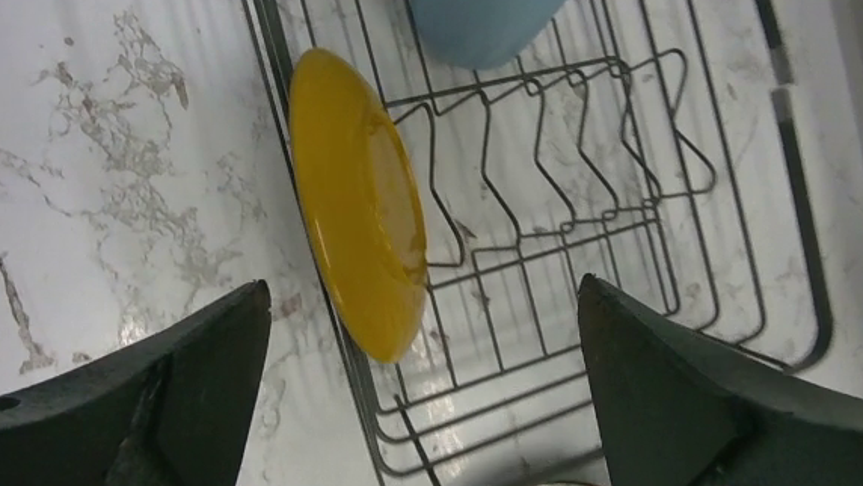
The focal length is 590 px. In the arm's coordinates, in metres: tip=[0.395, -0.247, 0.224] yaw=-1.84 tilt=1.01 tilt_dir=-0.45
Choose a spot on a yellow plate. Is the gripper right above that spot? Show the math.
Yellow plate: at (352, 166)
Going straight down, the gripper lands at: (365, 292)
Offset right in the image ~ -0.006 m
Offset up in the image ~ 0.048 m
Image right, in the arm's axes = (cos(yaw), sin(yaw)) = (cos(-1.84), sin(-1.84)) = (-0.266, -0.964)
Image up, in the arm's axes = (-sin(yaw), cos(yaw)) = (0.964, -0.266)
Move = offset right * image right + offset up * image up = -0.006 * (-0.266, -0.964) + 0.048 * (0.964, -0.266) = (0.048, -0.007) m
New position = tip + move = (0.395, -0.247) + (0.048, -0.007) = (0.443, -0.254) m
Distance to move = sqrt(0.048**2 + (-0.007)**2) = 0.049 m
Lined up (within 0.02 m)? 0.049 >= 0.02, so no
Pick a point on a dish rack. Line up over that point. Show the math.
Dish rack: at (626, 154)
Going straight down, the gripper lands at: (365, 292)
Offset right in the image ~ 0.203 m
Offset up in the image ~ 0.092 m
Image right, in the arm's axes = (cos(yaw), sin(yaw)) = (cos(-1.84), sin(-1.84)) = (-0.266, -0.964)
Image up, in the arm's axes = (-sin(yaw), cos(yaw)) = (0.964, -0.266)
Move = offset right * image right + offset up * image up = 0.203 * (-0.266, -0.964) + 0.092 * (0.964, -0.266) = (0.035, -0.220) m
New position = tip + move = (0.395, -0.247) + (0.035, -0.220) = (0.430, -0.467) m
Distance to move = sqrt(0.035**2 + (-0.220)**2) = 0.223 m
Lined up already (within 0.02 m)? 0.223 >= 0.02, so no
